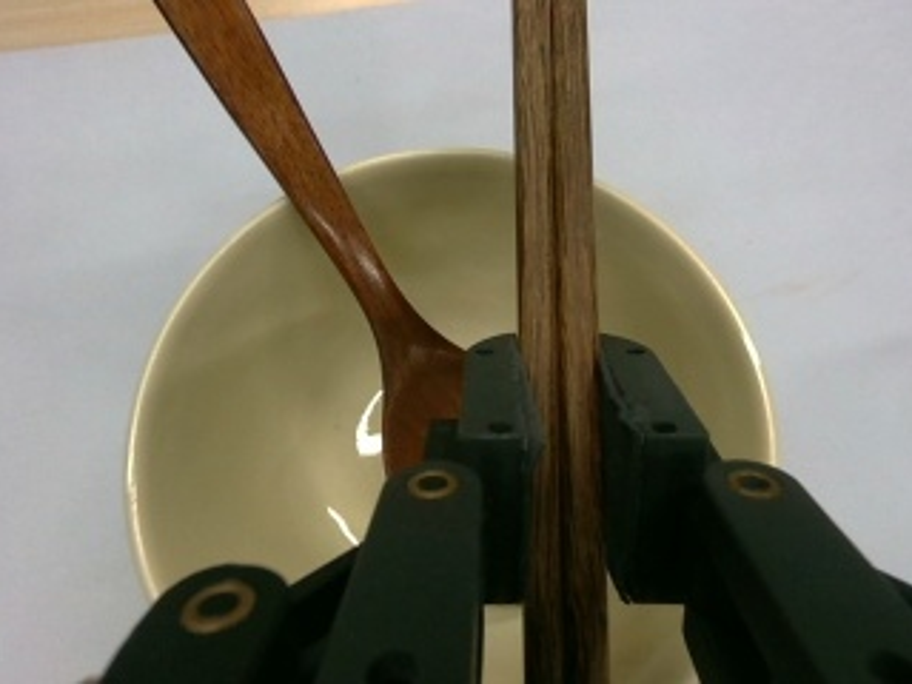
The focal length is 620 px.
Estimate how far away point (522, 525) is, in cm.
7.5
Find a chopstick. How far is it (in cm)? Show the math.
Pixel: (551, 126)
Edges: (522, 342), (596, 341)
Apparent size = √((596 - 522)² + (342 - 341)²) = 74 px
Actual size ≈ 1.1 cm
Distance from the camera = focal length · actual size / apparent size = 620 · 1.1 / 74 = 9.2 cm
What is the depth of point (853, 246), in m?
0.214
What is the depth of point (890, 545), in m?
0.180
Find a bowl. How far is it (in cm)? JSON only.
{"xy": [255, 468], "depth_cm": 14.1}
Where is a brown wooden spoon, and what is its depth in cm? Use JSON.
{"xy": [272, 135], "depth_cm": 11.6}
